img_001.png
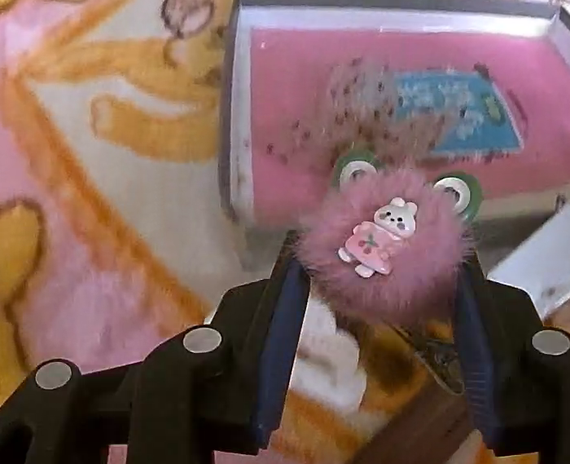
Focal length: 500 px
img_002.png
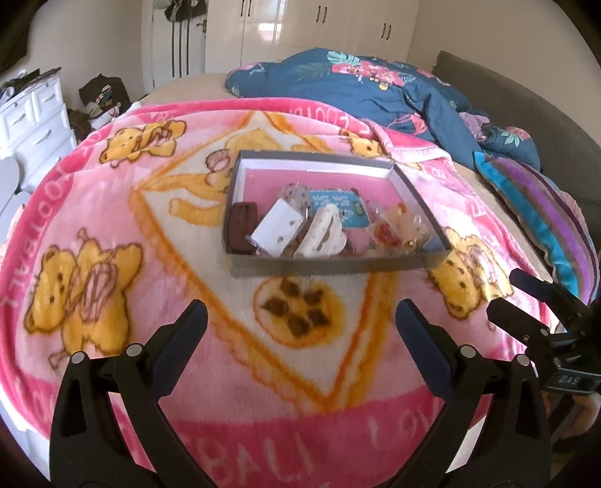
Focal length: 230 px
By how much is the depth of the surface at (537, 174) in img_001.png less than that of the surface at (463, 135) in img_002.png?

26.1 cm

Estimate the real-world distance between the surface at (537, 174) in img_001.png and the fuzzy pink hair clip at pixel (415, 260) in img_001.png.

approx. 25.7 cm

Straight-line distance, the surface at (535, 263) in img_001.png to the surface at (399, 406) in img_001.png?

approx. 10.2 cm

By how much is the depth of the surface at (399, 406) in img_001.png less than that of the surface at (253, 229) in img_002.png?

4.0 cm

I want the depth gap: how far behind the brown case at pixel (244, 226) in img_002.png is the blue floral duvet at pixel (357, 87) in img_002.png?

approx. 25.4 cm

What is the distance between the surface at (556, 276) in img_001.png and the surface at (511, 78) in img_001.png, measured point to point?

approx. 20.4 cm

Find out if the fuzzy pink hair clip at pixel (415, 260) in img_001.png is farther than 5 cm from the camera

yes

